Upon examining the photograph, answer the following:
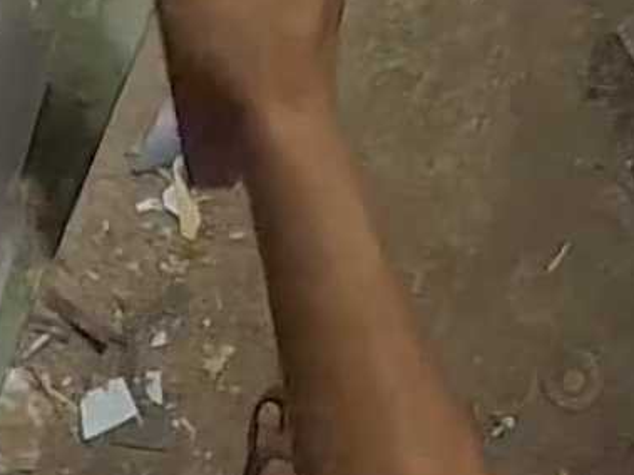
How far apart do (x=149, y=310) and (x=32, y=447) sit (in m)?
0.237

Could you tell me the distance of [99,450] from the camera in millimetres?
1306

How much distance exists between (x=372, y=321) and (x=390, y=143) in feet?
3.469

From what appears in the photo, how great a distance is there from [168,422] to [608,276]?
680 mm

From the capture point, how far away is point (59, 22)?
0.503 m

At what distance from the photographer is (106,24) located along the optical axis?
505 mm

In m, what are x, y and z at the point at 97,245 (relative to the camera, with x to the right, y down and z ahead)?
(-0.300, 0.010, 1.330)

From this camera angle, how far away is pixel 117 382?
1.317m

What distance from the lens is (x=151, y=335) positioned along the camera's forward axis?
1.327m

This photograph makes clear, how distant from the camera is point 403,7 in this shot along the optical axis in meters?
1.383

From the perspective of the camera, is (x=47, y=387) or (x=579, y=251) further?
(x=579, y=251)

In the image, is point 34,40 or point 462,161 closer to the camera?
point 34,40

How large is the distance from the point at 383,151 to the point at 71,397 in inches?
21.51

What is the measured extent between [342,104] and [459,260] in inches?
10.95

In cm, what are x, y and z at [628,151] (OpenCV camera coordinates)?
(45.5, -12.6, 146.6)

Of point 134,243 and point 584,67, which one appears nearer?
point 134,243

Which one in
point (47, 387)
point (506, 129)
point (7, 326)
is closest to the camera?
point (7, 326)

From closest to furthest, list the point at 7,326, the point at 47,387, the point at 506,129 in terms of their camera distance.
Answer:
the point at 7,326
the point at 47,387
the point at 506,129

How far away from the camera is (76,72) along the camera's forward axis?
503 millimetres

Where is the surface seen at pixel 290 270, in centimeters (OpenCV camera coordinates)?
(-1.0, 1.2, 35.4)

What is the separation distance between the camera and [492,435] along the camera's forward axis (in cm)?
141.6

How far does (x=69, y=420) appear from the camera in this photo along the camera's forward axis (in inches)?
51.05

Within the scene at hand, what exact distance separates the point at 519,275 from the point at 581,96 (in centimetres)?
28.5
